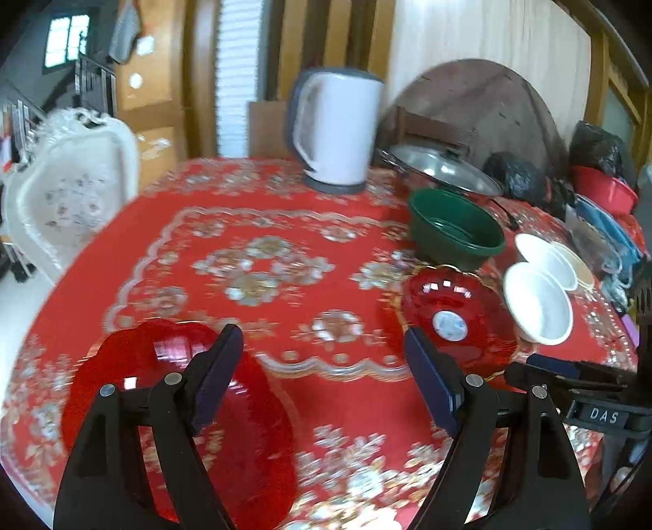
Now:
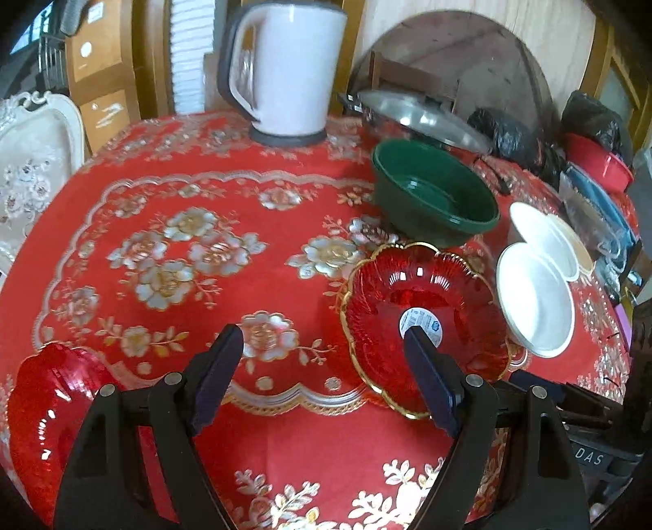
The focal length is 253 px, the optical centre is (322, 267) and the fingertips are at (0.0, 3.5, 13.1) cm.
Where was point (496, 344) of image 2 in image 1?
[507, 334]
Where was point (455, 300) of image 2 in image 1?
[474, 305]
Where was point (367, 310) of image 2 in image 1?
[413, 311]
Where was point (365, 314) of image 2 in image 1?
[411, 312]
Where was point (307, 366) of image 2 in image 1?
[371, 347]
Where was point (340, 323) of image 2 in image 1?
[392, 320]
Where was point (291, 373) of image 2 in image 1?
[360, 352]
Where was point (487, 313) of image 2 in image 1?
[498, 314]
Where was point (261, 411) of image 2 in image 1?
[339, 378]
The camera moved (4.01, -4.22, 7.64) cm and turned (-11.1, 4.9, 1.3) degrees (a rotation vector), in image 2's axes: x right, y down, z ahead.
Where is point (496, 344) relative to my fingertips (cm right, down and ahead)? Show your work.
Match in image 1: (507, 334)
Lens distortion: large, but it has little effect on this depth
With the camera's turn undone = (507, 334) rotated by (11.1, -4.9, -1.3) degrees = (472, 278)
Disparity in y = 278 - 344 = -66 px
Pixels from centre = 278 - 267 = 11 px
Depth = (focal length × move down - pixels from centre × move ahead) / disparity = (253 × (-4.22) - 11 × 7.64) / (-66) = (-1067.66 - 84.04) / (-66) = -1151.7 / (-66) = 17.4 cm
Right of the camera ≈ 15.2 cm
Down from the camera ≈ 6.7 cm
Offset = (right, down, depth) - fingertips = (15.2, 6.7, 17.4) - (0.0, 3.5, 13.1) = (15.2, 3.2, 4.3) cm
If I closed now, would that point be between the fingertips? no
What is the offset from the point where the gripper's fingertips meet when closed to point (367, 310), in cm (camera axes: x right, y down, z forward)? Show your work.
Match in image 1: (413, 311)
Lens distortion: small
With the camera's turn undone = (413, 311) rotated by (11.1, -4.9, -1.3) degrees = (389, 259)
Disparity in y = 259 - 310 = -51 px
Pixels from centre = 259 - 267 = -8 px
Depth = (focal length × move down - pixels from centre × move ahead) / disparity = (253 × (-4.22) - (-8) × 7.64) / (-51) = (-1067.66 - (-61.12)) / (-51) = -1006.54 / (-51) = 19.7 cm
Right of the camera = (x - centre x) × depth / focal length = (367 - 322) × 19.7 / 253 = 3.5 cm
Down from the camera = (y - centre y) × depth / focal length = (310 - 267) × 19.7 / 253 = 3.3 cm
Offset = (right, down, depth) - fingertips = (3.5, 3.3, 19.7) - (0.0, 3.5, 13.1) = (3.5, -0.2, 6.6) cm
If I closed now, would that point be between the fingertips? no
